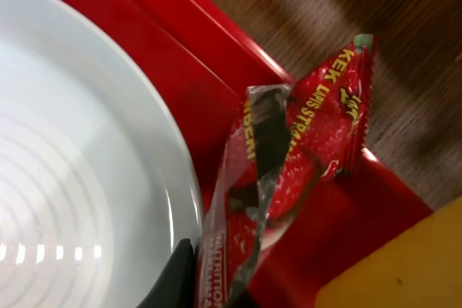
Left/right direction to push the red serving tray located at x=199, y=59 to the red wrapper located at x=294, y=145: right.
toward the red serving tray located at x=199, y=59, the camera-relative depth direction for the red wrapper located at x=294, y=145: farther
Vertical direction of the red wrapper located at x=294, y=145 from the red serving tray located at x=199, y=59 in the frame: down
